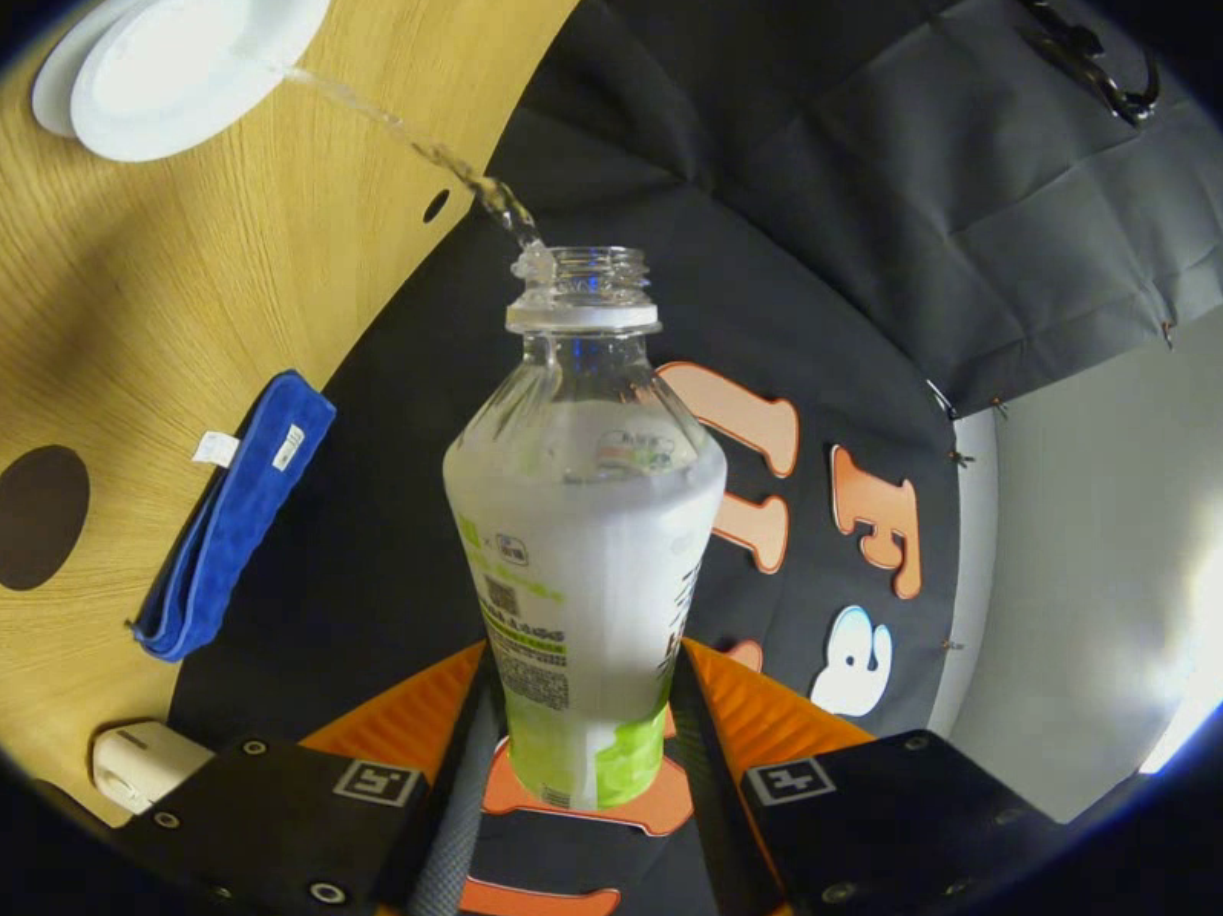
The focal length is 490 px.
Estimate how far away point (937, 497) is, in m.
0.913
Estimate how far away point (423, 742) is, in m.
0.079
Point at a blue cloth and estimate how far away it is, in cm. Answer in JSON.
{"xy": [198, 565], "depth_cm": 32.0}
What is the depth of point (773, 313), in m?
0.732
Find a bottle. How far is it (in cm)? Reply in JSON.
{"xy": [586, 463], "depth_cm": 7.9}
